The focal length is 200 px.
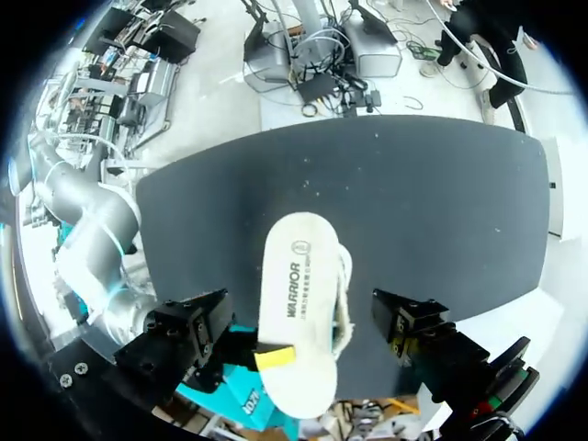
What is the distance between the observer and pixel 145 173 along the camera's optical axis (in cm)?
130.6

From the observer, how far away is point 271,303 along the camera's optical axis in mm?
167

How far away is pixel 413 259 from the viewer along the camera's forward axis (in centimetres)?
28.4

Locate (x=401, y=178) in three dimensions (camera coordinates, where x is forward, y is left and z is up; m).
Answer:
(0.270, -0.160, 0.074)

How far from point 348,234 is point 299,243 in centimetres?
16.2

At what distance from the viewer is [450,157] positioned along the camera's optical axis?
0.780 ft

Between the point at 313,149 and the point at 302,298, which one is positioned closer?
the point at 302,298

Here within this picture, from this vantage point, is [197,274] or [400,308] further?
[197,274]

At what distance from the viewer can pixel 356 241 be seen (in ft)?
1.003

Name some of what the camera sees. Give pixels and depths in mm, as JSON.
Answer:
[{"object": "insole", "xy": [292, 294], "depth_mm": 165}]

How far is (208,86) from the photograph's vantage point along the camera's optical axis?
1093mm

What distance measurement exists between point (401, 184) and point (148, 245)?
0.671 m

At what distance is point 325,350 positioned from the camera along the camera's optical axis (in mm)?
156

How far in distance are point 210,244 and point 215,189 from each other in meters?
0.118

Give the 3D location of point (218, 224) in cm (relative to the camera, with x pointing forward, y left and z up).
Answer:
(37.2, 16.5, 0.2)

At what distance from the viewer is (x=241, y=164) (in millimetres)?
338

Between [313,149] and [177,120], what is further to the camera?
[177,120]

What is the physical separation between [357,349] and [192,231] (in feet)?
1.476
